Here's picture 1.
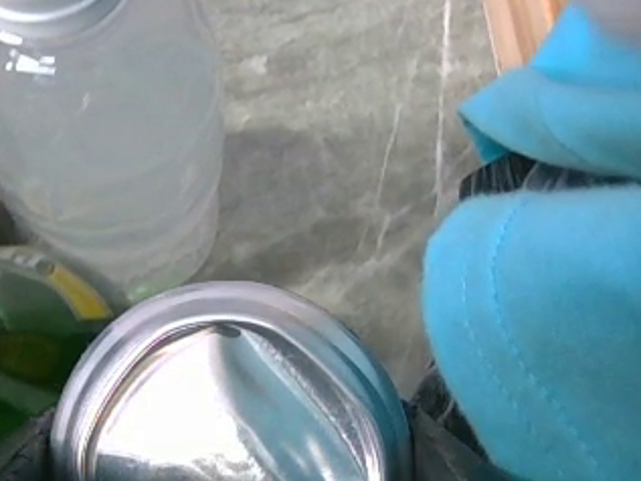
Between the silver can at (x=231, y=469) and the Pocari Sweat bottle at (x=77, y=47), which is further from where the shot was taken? The Pocari Sweat bottle is more distant.
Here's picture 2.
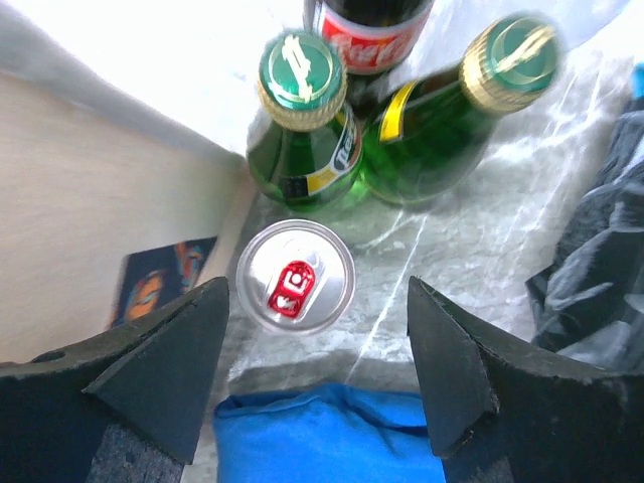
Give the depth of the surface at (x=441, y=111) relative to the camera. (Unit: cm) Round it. The camera is 16 centimetres from the surface at (x=441, y=111).
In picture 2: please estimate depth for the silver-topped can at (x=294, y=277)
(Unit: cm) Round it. 17 centimetres from the camera.
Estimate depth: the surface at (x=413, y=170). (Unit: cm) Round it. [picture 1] I'd estimate 34 centimetres.
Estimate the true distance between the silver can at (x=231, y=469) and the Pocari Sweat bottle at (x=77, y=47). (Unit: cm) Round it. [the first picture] Just about 8 centimetres.
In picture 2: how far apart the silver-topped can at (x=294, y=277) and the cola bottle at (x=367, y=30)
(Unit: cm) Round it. ~11 centimetres
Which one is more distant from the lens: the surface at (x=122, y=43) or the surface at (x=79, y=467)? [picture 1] It's the surface at (x=122, y=43).
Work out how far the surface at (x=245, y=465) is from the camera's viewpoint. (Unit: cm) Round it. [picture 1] About 11 centimetres.
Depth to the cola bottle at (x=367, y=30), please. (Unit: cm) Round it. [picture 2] The depth is 16 centimetres.
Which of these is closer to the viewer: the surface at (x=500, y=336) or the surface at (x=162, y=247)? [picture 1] The surface at (x=500, y=336) sits closer.
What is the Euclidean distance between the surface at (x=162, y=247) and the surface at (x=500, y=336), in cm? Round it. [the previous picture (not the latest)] They're about 15 centimetres apart.
